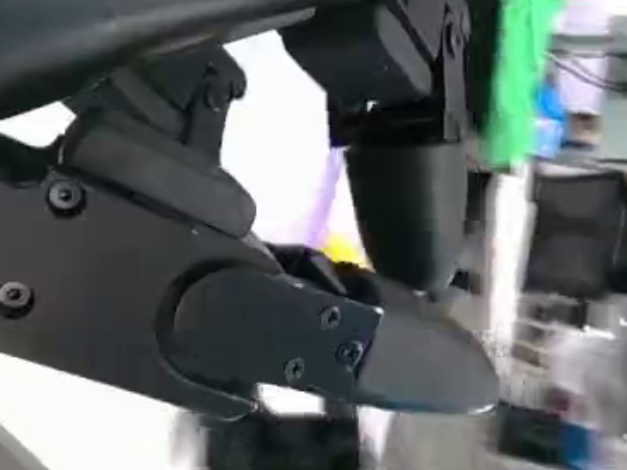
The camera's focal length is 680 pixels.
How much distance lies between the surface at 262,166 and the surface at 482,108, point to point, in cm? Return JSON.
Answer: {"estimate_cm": 69.7}
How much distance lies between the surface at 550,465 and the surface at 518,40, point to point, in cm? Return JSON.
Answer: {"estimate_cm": 422.7}
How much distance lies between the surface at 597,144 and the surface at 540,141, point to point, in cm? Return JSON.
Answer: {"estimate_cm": 11.2}
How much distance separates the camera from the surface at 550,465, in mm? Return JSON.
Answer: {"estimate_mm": 4529}
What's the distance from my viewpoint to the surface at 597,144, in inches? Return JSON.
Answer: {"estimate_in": 50.0}
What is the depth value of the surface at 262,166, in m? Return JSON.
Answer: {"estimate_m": 0.425}
